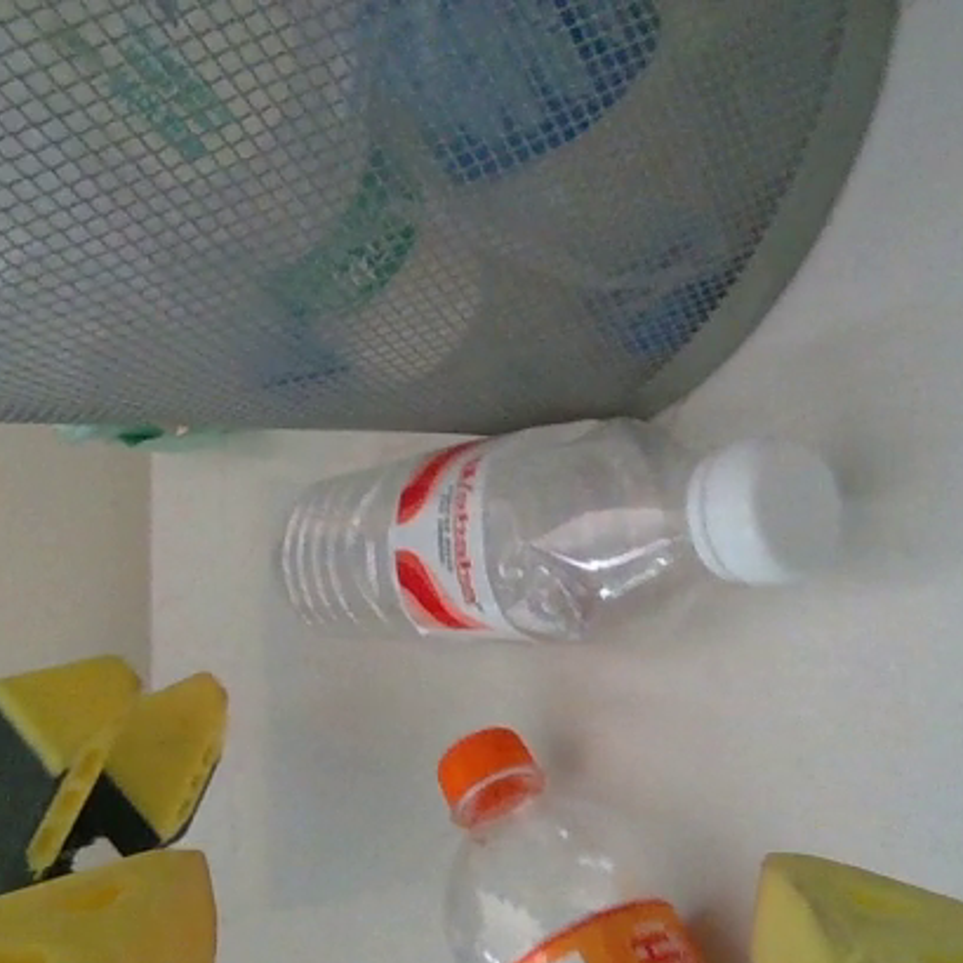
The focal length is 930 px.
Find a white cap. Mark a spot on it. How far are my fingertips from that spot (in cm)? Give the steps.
Where the fingertips would meet: pixel (484, 896), depth ≈ 9.4 cm
White cap: pixel (761, 500), depth ≈ 18.7 cm
Ahead = object depth - fingertip depth = 18.7 - 9.4 = 9.3 cm
Right of the fingertips ≈ 5.8 cm
Down from the fingertips ≈ -4.7 cm
Total distance = √(ahead² + right² + down²) = √(9.3² + 5.8² + (-4.7)²) = 11.9 cm
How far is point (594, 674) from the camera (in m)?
0.293
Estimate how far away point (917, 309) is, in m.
0.204
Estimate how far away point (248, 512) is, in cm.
56.8
